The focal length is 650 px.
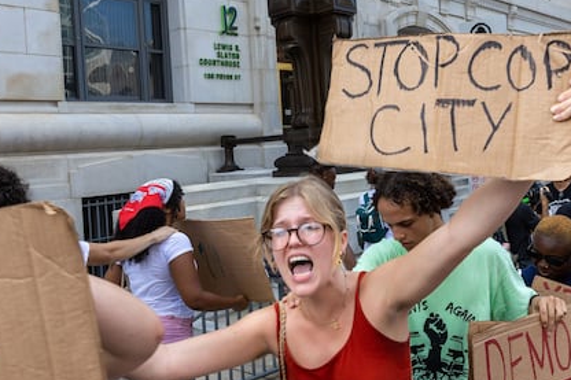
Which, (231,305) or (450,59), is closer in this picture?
(450,59)

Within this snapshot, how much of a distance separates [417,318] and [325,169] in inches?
150

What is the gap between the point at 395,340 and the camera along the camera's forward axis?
180 centimetres

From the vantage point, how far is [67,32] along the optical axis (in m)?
10.2

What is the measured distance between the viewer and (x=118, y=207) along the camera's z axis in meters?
9.89

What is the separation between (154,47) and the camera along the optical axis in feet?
37.3

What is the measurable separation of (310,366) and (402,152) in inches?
25.3

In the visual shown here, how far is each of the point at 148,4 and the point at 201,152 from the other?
275cm

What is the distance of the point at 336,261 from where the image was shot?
183 centimetres

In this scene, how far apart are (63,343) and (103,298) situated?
18cm

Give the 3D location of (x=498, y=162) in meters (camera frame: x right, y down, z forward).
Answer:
(0.54, -0.07, 1.63)

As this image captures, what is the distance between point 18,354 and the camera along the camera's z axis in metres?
1.18

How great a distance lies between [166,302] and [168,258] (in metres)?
0.25

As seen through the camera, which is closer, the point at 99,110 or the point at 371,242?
the point at 371,242

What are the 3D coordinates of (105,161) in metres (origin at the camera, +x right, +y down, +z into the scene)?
(-2.67, -0.43, 9.63)

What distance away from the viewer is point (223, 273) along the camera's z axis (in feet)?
11.7

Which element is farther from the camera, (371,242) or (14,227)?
(371,242)

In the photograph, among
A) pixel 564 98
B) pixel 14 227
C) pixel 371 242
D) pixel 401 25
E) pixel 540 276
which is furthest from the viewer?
pixel 401 25

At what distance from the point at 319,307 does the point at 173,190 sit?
6.35 feet

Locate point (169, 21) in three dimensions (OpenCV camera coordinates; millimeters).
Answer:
(-2012, -2932, 11243)

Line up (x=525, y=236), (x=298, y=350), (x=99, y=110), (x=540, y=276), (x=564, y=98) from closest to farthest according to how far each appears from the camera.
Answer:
(x=564, y=98) < (x=298, y=350) < (x=540, y=276) < (x=525, y=236) < (x=99, y=110)

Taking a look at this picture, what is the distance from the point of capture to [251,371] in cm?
544

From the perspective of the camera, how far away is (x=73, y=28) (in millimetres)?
10224
